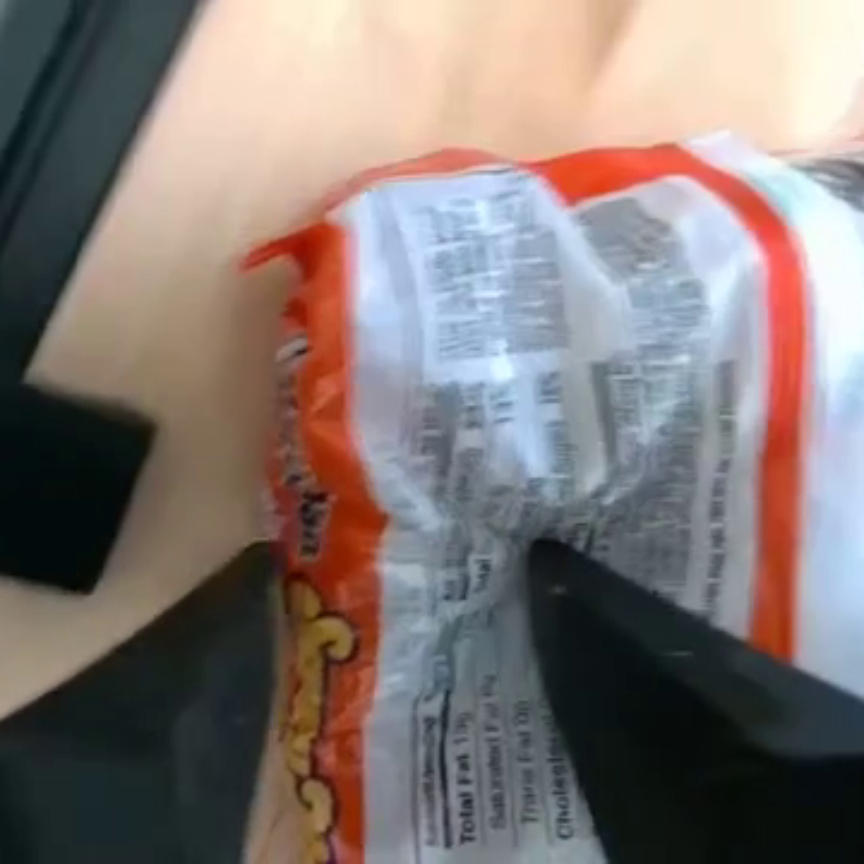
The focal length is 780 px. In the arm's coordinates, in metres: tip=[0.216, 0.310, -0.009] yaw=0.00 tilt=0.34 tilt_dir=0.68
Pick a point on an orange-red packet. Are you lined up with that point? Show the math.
Orange-red packet: at (632, 411)
Spot straight below the gripper: (415, 568)
Gap right in the picture ≈ 0.015 m
Gap up in the picture ≈ 0.024 m
Picture right, in the arm's axes = (cos(yaw), sin(yaw)) = (cos(0.00), sin(0.00)) = (1.000, 0.000)
Picture up, in the arm's axes = (-sin(yaw), cos(yaw)) = (0.000, 1.000)
Move = gap right × picture right + gap up × picture up = 0.015 × (1.000, 0.000) + 0.024 × (0.000, 1.000) = (0.015, 0.024) m
Goal = tip + move = (0.216, 0.310) + (0.015, 0.024) = (0.231, 0.334) m
Length of the move = √(0.015² + 0.024²) = 0.028 m
Lined up (within 0.02 m)? 0.028 ≥ 0.02, so no
